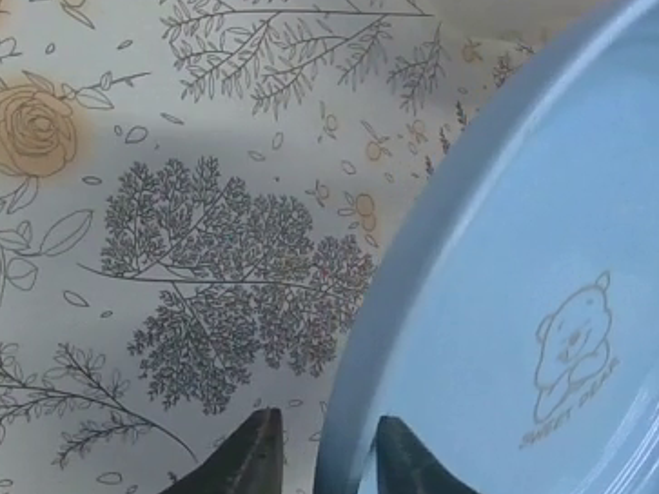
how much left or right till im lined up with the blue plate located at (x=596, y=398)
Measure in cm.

Right by 8.0 centimeters.

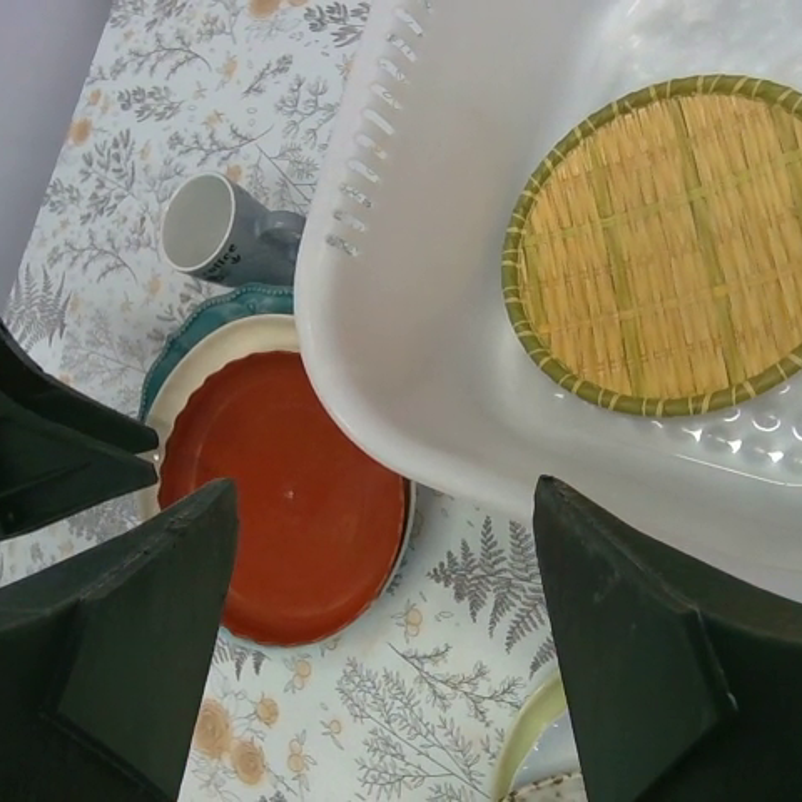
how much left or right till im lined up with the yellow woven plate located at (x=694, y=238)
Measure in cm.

Right by 15.7 centimeters.

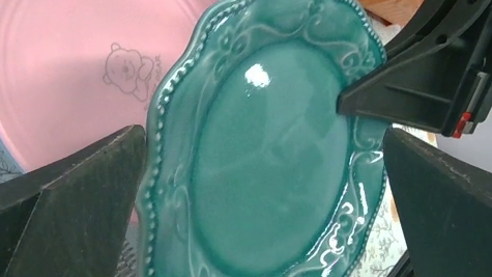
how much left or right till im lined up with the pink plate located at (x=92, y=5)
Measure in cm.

Left by 11.3 centimeters.

